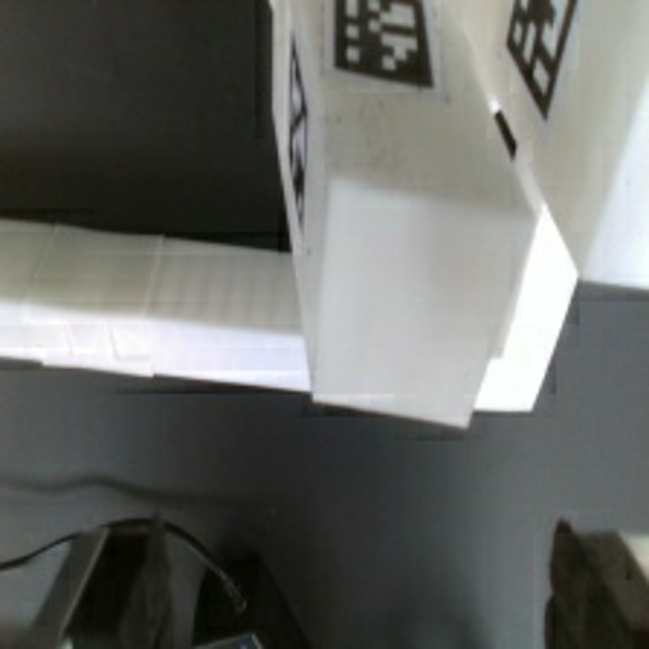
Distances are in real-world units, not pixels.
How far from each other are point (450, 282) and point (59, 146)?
0.595 feet

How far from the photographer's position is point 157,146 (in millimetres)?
194

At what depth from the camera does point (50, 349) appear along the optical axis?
7.87 inches

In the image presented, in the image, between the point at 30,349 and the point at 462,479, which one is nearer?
the point at 30,349

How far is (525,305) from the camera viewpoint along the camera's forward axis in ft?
0.593

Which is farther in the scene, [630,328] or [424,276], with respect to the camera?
[630,328]

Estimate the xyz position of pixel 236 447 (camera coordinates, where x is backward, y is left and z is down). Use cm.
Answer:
(-27.4, 5.6, 4.3)

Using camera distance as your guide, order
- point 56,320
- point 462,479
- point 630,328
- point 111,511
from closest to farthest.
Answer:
point 56,320 < point 630,328 < point 462,479 < point 111,511

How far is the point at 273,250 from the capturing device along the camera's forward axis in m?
0.213

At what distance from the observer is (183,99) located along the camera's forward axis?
0.185 m

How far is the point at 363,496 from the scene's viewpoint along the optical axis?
0.289m

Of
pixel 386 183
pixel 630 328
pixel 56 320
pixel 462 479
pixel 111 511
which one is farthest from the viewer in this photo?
pixel 111 511

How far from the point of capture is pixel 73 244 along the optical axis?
20.7 centimetres

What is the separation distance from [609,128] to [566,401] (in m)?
0.183

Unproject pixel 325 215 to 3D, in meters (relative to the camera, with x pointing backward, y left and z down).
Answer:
(-0.080, 0.001, -0.010)

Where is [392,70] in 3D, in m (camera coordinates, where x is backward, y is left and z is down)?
(-0.092, -0.013, -0.028)

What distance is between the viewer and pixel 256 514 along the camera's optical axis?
30.1 centimetres

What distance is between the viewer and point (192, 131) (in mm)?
190

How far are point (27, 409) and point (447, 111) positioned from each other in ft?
0.891

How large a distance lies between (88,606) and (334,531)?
9.76 inches

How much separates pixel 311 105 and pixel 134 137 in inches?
5.14

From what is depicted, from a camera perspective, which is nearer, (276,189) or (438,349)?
(438,349)

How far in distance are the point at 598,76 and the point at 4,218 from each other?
237 millimetres
